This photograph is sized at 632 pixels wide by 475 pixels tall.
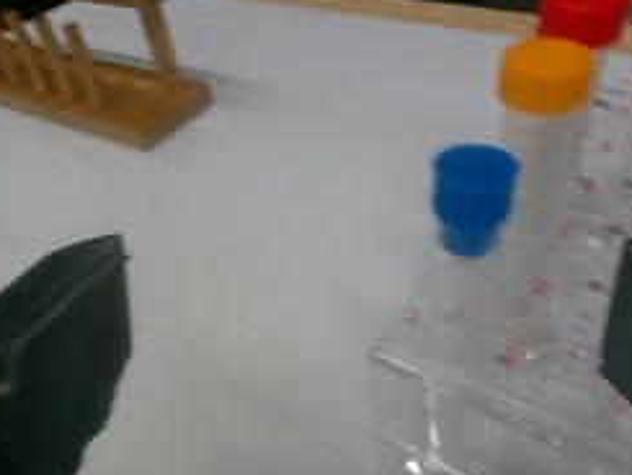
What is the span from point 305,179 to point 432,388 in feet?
0.63

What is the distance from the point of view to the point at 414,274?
9.79 inches

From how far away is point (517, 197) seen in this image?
0.496 ft

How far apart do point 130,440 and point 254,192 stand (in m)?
0.15

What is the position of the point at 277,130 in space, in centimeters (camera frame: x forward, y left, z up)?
(35.0, 2.4, 6.7)

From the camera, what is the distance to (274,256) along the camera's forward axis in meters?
0.27

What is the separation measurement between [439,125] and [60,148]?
24.1cm

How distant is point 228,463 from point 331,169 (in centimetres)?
17.2

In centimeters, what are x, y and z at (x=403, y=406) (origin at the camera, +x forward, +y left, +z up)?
(14.2, -2.2, -4.3)

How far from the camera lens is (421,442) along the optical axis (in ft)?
0.49

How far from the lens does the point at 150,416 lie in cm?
20.7

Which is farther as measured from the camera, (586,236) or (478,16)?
(478,16)

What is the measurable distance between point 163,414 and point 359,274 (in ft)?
0.33

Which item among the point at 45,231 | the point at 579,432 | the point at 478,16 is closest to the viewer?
the point at 579,432

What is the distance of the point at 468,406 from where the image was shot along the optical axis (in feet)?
0.42

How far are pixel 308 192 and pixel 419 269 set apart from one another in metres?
0.08

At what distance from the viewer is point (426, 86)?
37.3 cm

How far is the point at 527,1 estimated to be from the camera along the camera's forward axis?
1.96 meters

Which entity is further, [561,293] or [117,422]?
[117,422]

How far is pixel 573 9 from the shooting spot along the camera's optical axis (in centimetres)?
13.6

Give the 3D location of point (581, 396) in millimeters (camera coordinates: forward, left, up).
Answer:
(123, -58, -35)

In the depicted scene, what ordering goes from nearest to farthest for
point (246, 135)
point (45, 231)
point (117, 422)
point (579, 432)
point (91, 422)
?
point (91, 422) → point (579, 432) → point (117, 422) → point (45, 231) → point (246, 135)

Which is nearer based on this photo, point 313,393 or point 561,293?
point 561,293
